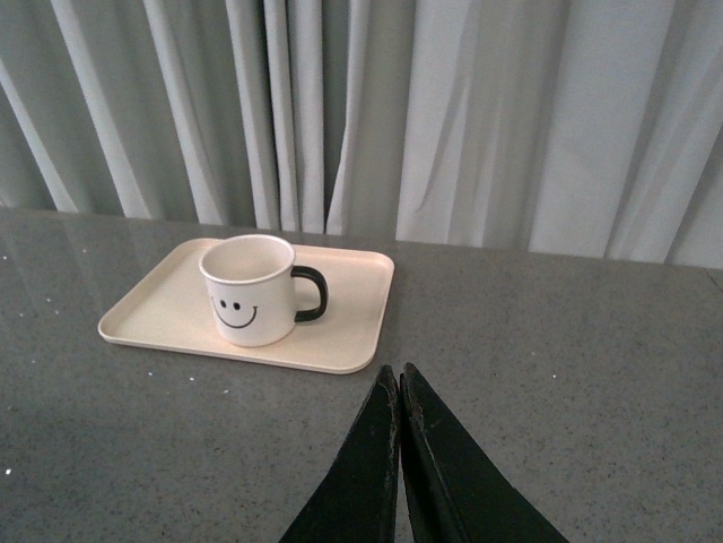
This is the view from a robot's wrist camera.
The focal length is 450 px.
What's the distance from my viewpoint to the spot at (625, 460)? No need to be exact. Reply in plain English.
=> Around 14 inches.
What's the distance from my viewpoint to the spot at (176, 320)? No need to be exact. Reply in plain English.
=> Around 20 inches.
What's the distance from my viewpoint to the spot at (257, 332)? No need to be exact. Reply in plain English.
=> Around 18 inches.
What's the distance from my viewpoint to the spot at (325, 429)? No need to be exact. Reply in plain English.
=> Around 15 inches.
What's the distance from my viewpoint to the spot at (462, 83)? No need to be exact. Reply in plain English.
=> Around 20 inches.
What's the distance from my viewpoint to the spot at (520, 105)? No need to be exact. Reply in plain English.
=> Around 21 inches.
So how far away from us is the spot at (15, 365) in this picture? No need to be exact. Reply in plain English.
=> About 18 inches from the camera.
